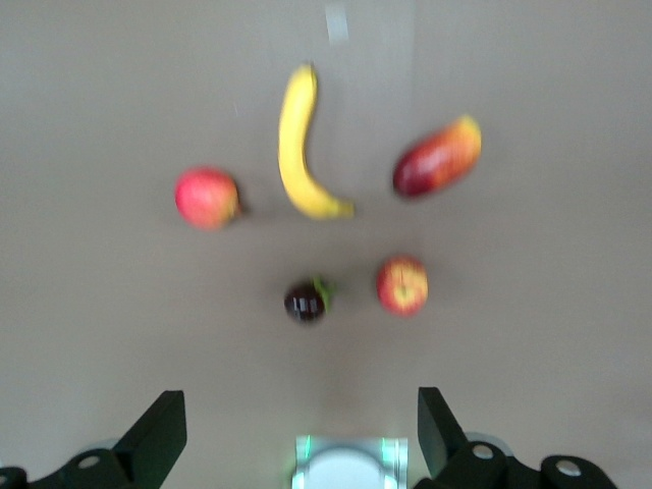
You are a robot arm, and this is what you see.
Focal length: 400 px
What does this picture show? It shows several pieces of fruit, or lifelike copies of them, spread out on a plain grey surface in front of a gripper.
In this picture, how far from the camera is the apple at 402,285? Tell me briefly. The camera sees the apple at 402,285 at a depth of 50.9 centimetres.
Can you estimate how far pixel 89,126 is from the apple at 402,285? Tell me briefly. A straight line from the apple at 402,285 to pixel 89,126 would be 47.2 centimetres long.
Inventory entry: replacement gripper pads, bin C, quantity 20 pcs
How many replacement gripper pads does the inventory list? 20 pcs
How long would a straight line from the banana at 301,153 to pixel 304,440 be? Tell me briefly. The Euclidean distance from the banana at 301,153 to pixel 304,440 measures 49.3 centimetres.
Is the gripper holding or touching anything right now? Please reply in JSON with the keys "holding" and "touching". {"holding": null, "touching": null}
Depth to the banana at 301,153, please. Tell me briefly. The banana at 301,153 has a depth from the camera of 49.8 centimetres.
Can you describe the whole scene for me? A plain greyish surface is seen from above, with a yellow banana, a red and yellow mango-like fruit, two reddish round fruits and a small dark purple one with a green top spread across it. Two black gripper fingers reach in from the bottom corners, with a pale, shiny object between them at the lower edge.
